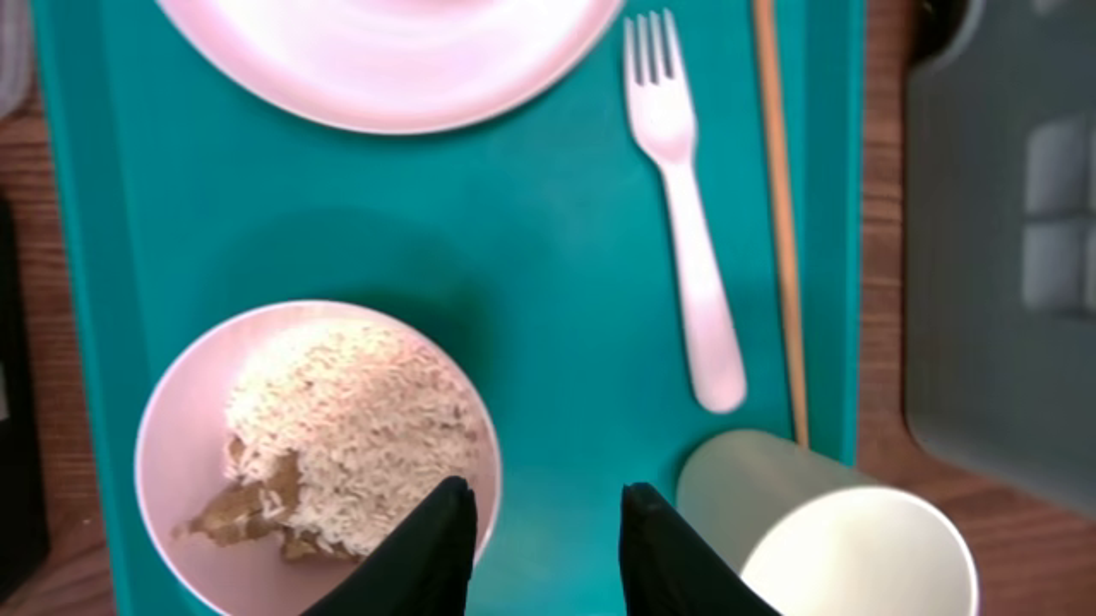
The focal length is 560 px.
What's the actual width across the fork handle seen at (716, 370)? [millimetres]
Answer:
18 mm
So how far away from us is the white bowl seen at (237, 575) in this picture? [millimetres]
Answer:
203 mm
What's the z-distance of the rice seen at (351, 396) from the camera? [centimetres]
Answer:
22 cm
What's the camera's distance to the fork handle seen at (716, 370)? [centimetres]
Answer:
24 cm
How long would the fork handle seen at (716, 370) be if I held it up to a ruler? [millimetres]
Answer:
105 mm
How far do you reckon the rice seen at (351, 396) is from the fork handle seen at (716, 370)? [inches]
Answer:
6 in
